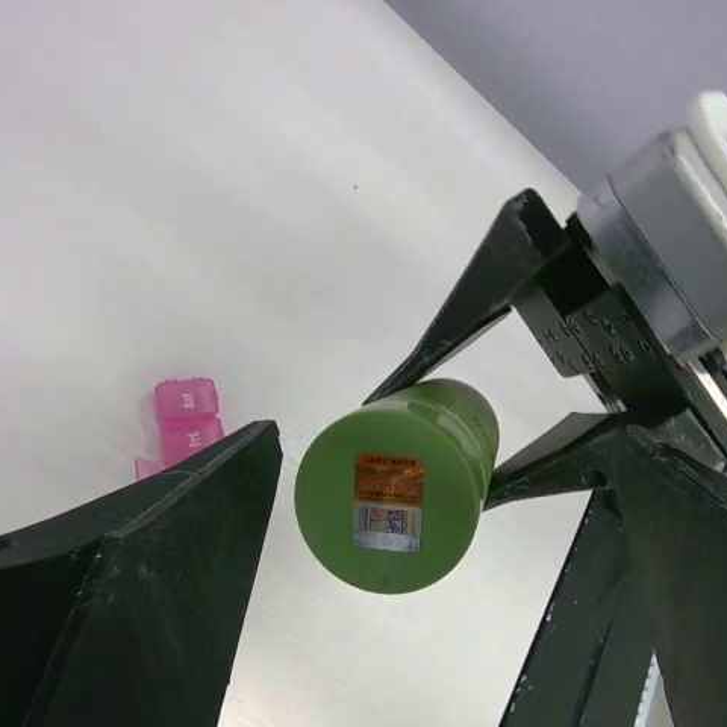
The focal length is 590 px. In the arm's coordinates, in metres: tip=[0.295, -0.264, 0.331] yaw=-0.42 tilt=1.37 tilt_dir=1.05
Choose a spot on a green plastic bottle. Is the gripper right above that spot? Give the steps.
Green plastic bottle: at (393, 480)
Going straight down, the gripper lands at: (440, 442)
Error right in the image ~ -0.008 m
Error up in the image ~ -0.008 m
Image right, in the arm's axes = (cos(yaw), sin(yaw)) = (cos(-0.42), sin(-0.42)) = (0.913, -0.408)
Image up, in the arm's axes = (-sin(yaw), cos(yaw)) = (0.408, 0.913)
Move = error right * image right + error up * image up = -0.008 * (0.913, -0.408) + (-0.008) * (0.408, 0.913) = (-0.011, -0.004) m
Goal = tip + move = (0.295, -0.264) + (-0.011, -0.004) = (0.284, -0.268) m
Length of the move = sqrt((-0.011)**2 + (-0.004)**2) = 0.012 m
Lined up (within 0.02 m)? 0.012 < 0.02, so yes
